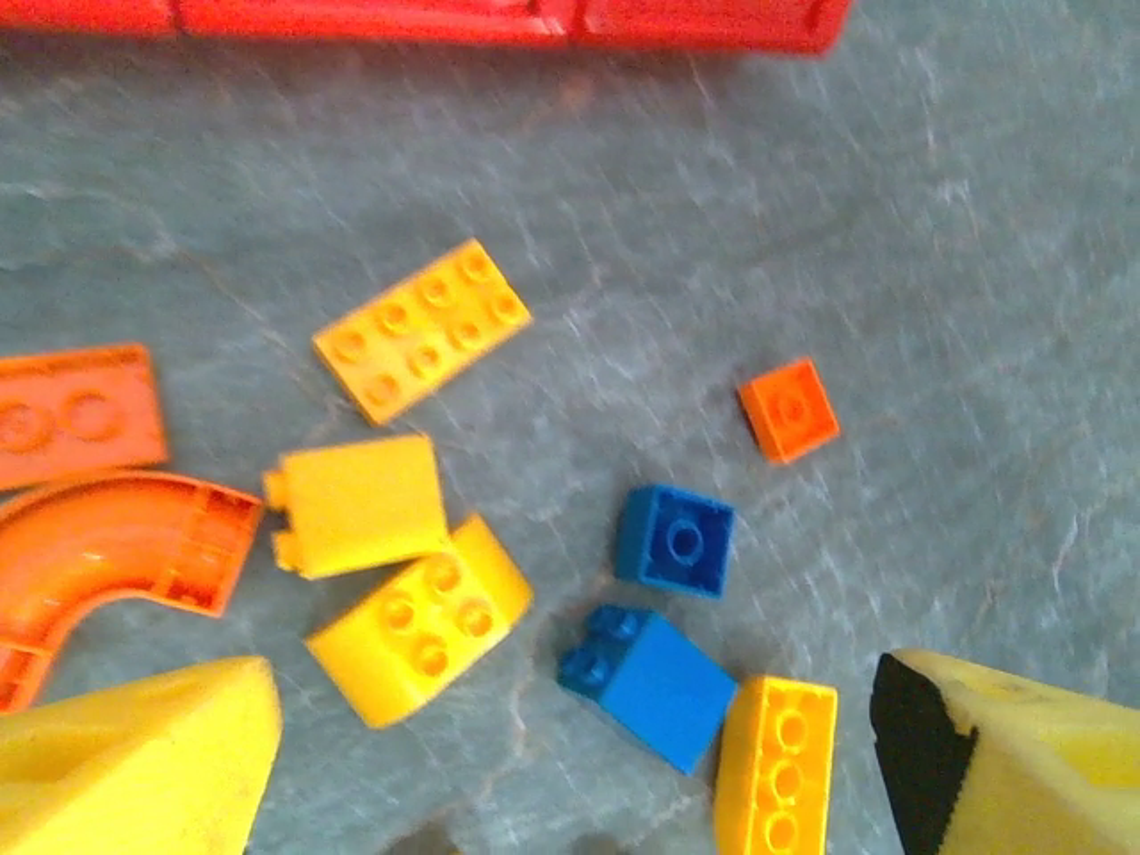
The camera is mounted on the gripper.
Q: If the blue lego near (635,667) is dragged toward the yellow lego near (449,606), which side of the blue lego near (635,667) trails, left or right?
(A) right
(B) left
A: (A)
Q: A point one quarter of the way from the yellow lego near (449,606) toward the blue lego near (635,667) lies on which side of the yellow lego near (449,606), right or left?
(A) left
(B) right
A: (B)
